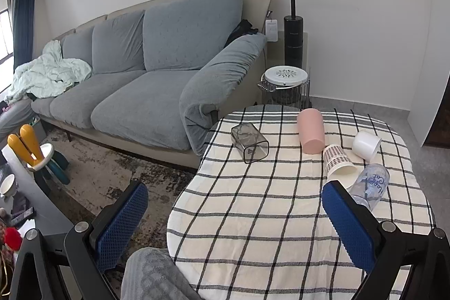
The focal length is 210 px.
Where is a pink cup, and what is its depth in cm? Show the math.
Pixel: (310, 119)
Endpoints: (298, 132), (324, 129)
Size in the image = √((324 - 298)² + (132 - 129)²) = 26 px
Real size ≈ 6.5 cm
Depth = focal length · real size / size in the image = 210 · 6.5 / 26 = 52.5 cm
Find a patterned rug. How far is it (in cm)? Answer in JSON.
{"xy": [99, 172], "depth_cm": 115.2}
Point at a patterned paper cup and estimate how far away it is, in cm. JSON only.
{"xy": [339, 167], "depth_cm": 37.8}
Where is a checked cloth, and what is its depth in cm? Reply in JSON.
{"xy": [253, 240], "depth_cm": 34.1}
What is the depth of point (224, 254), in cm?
32.1
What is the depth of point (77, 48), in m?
1.633
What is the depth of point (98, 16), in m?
1.689
